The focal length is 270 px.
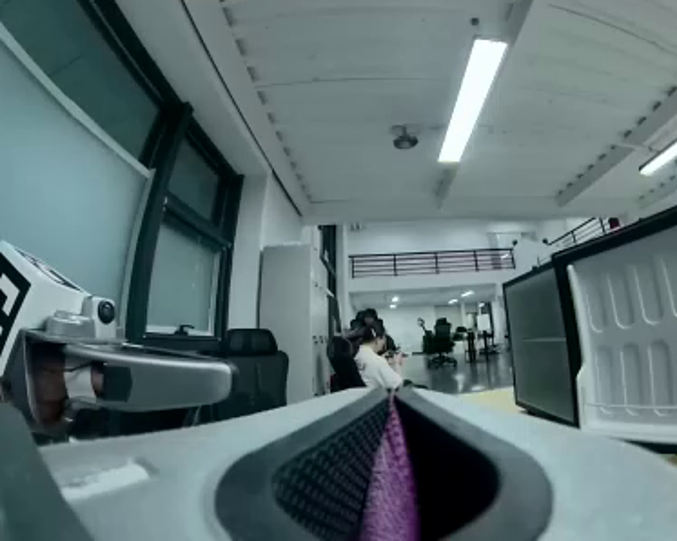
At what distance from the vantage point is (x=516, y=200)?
330.4 cm

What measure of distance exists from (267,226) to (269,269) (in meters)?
0.49

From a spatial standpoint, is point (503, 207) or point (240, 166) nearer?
point (240, 166)

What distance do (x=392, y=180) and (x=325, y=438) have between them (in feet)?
10.96

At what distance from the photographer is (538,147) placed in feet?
7.44

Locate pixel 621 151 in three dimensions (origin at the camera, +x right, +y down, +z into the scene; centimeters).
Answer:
(308.1, -132.1, 186.8)

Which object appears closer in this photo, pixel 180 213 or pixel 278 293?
pixel 180 213

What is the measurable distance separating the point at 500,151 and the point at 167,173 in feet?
9.77

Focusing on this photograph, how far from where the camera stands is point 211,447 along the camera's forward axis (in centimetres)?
6.1

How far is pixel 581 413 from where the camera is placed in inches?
15.47

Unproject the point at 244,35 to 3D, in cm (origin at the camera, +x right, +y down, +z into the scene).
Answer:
(-68.7, -149.6, 144.1)

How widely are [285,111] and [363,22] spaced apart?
39.96 inches

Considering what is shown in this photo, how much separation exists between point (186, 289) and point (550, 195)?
4559 mm

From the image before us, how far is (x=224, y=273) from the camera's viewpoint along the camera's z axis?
88.85 inches

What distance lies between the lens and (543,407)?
65.8 cm

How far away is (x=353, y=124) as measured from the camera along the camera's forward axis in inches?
89.25

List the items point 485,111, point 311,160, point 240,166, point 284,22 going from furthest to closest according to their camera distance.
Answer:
point 311,160 > point 240,166 > point 485,111 > point 284,22

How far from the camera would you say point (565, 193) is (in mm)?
2991

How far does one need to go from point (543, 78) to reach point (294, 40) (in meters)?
1.90

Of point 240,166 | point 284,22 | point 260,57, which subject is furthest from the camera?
point 240,166

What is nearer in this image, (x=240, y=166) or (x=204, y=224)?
(x=204, y=224)

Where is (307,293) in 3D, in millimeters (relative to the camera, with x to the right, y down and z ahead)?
(-243, 178, 2177)

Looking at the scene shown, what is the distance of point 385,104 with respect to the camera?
2.00m
